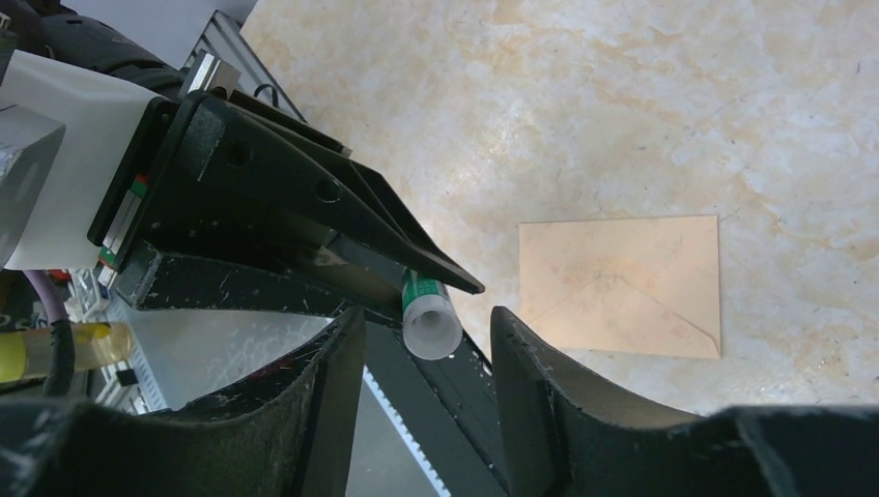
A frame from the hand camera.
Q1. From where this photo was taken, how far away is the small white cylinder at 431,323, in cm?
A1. It's about 15.3 cm away.

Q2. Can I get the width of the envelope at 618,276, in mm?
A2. That'd be about 110 mm.

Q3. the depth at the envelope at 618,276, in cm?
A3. It's about 37.8 cm away.

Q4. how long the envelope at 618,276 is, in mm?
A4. close to 159 mm

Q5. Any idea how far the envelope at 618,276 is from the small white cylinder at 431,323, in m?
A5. Around 0.273 m, point to point.

